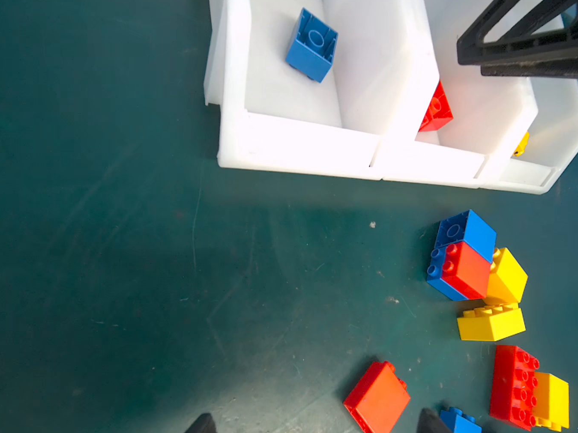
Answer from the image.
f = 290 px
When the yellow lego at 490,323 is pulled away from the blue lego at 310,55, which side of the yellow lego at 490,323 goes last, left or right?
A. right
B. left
B
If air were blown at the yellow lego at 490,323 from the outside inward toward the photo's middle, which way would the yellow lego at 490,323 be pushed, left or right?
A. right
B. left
B
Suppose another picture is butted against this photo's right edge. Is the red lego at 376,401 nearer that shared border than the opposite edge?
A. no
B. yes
B
